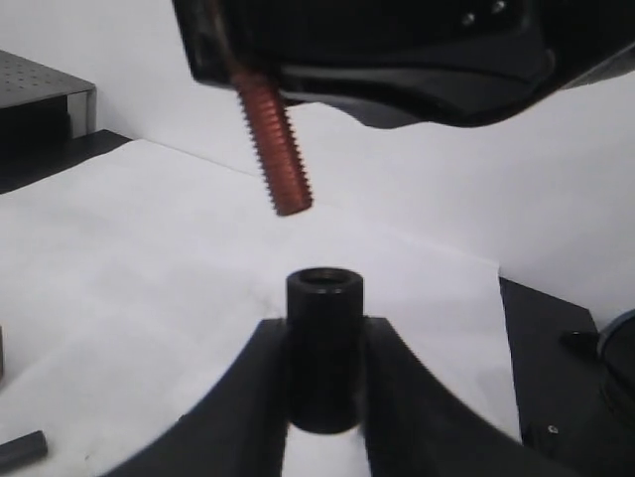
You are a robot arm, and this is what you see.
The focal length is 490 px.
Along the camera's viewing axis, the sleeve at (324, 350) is 105 mm out.
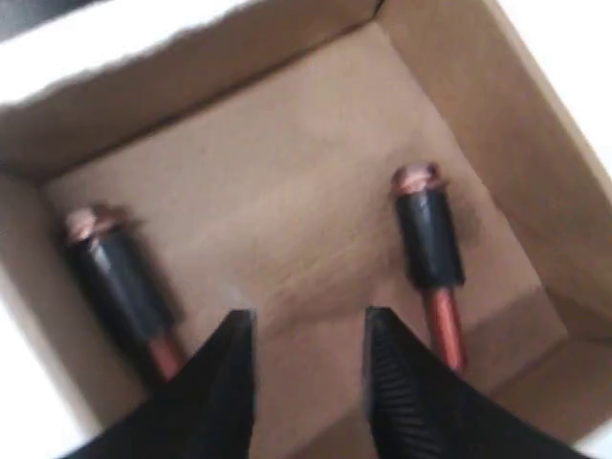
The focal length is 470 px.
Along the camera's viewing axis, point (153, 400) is 77 mm out.
